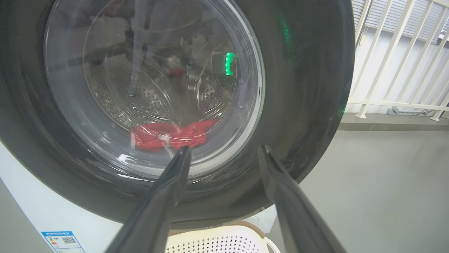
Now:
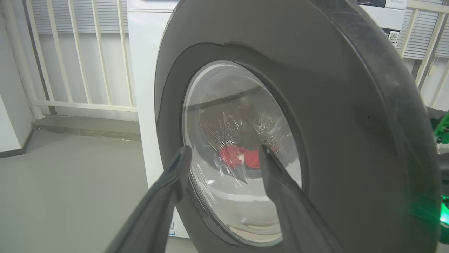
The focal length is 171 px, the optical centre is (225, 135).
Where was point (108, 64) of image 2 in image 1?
out of view
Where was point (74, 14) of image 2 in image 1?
out of view
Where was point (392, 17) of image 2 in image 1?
out of view
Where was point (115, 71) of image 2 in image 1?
out of view
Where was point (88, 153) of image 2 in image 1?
out of view
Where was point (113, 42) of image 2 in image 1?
out of view
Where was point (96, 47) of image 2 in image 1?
out of view
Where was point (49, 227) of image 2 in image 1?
out of view
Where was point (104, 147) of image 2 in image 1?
out of view
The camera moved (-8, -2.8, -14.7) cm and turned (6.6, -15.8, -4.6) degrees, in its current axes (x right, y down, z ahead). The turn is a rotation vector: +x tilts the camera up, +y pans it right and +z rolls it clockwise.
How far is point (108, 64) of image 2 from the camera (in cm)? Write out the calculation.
In image 1: out of view, so can't triangulate
Depth ≈ 124.9 cm
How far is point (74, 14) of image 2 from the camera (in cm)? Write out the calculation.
In image 1: out of view, so can't triangulate
Depth ≈ 109.8 cm
